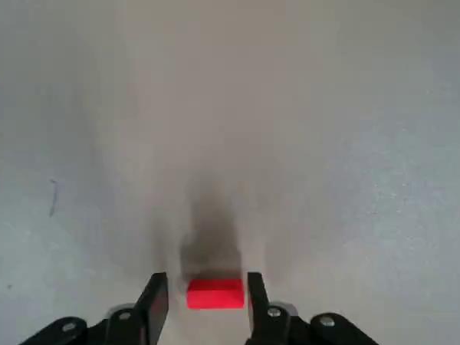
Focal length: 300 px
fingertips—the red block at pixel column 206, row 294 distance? The fingertips are 0.007 meters from the red block at pixel column 206, row 294.
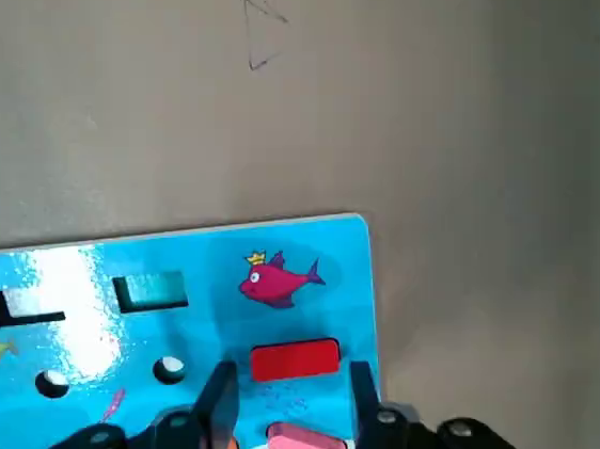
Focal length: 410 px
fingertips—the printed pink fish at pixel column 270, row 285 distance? The fingertips are 0.037 meters from the printed pink fish at pixel column 270, row 285.
